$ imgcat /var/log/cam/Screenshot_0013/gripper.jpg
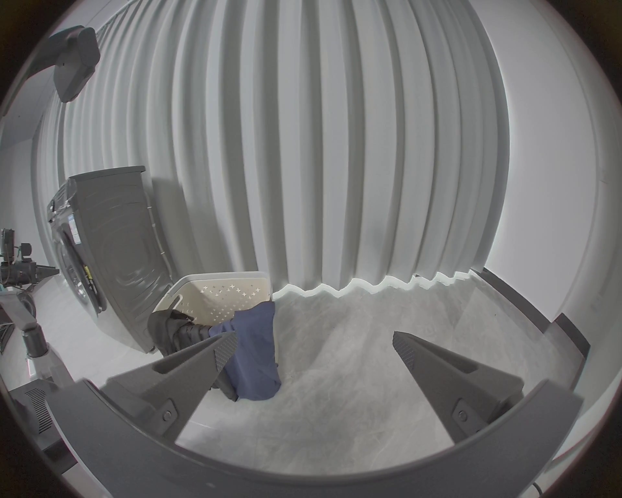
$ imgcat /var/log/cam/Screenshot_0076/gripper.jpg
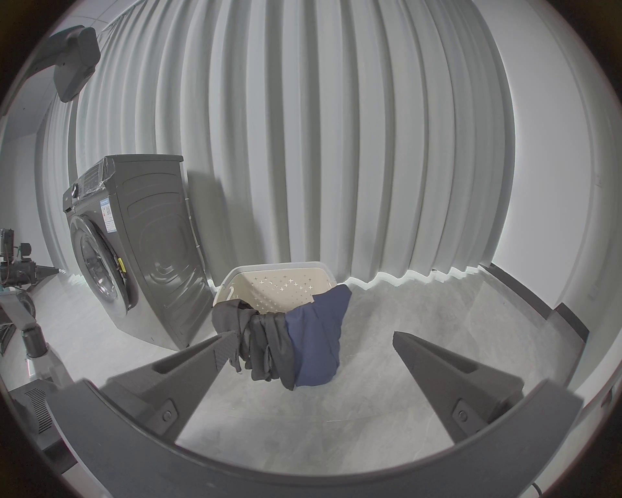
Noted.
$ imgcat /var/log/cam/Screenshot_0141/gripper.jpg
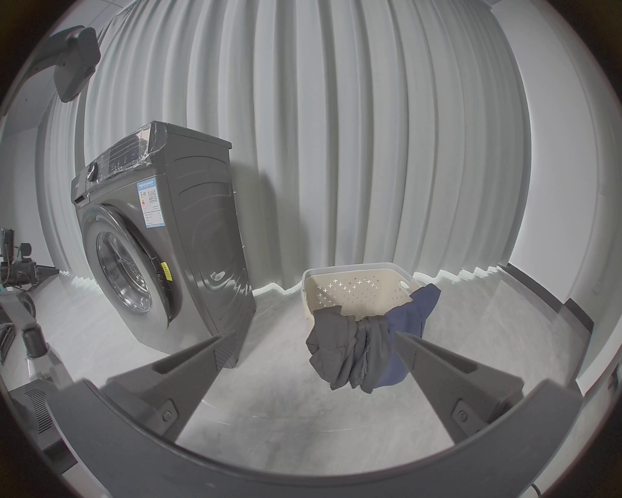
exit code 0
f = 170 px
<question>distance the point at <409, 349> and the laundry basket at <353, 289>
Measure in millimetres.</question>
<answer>~597 mm.</answer>
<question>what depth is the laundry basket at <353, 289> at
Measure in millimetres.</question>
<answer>~661 mm.</answer>
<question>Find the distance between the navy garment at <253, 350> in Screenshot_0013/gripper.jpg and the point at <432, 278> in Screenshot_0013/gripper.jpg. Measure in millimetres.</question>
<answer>~1179 mm.</answer>
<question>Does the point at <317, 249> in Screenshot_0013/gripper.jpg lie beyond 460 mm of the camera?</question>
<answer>Yep.</answer>
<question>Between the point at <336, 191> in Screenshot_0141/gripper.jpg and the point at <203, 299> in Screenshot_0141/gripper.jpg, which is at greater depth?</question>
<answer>The point at <336, 191> in Screenshot_0141/gripper.jpg.</answer>
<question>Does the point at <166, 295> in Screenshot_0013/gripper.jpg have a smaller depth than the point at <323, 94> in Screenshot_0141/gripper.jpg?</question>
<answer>Yep.</answer>
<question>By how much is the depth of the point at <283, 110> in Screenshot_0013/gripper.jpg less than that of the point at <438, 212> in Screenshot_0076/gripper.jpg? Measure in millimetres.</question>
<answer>239 mm.</answer>
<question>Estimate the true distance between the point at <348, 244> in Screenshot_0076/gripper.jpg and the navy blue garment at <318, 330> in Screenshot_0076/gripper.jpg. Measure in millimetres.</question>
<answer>~649 mm.</answer>
